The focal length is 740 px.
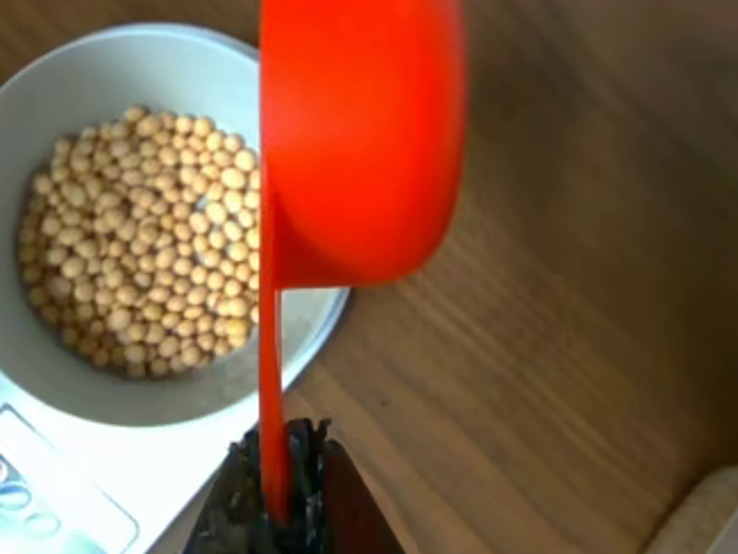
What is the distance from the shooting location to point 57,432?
0.841 ft

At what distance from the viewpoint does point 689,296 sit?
0.33m

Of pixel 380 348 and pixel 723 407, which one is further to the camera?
pixel 723 407

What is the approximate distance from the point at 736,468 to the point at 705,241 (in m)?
0.09

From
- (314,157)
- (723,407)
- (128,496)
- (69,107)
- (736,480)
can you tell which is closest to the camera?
(314,157)

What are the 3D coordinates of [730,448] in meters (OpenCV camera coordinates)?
(0.147, 0.071, 0.332)

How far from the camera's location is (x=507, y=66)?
0.33 m

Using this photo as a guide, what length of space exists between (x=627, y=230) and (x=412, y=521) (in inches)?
5.99

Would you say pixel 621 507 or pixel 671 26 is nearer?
pixel 621 507

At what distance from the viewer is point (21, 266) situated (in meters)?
0.23

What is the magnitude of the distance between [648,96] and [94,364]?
0.26 m

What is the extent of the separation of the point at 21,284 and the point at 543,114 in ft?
0.74

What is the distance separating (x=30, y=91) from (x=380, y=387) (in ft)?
0.57

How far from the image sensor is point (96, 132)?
0.802 feet

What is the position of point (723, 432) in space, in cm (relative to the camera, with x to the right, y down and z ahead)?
(14.5, 6.4, 33.2)

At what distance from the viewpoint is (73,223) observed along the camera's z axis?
23.6cm

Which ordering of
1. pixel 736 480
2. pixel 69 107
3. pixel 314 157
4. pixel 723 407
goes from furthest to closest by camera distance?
pixel 723 407 > pixel 736 480 > pixel 69 107 > pixel 314 157

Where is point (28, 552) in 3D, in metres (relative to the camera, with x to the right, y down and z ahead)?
(-0.123, 0.100, 0.255)

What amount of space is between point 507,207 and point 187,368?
15.4 centimetres

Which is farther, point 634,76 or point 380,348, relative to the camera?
point 634,76

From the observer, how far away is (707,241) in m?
0.34

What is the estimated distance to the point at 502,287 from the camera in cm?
31.8

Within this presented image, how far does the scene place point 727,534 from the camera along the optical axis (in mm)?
256
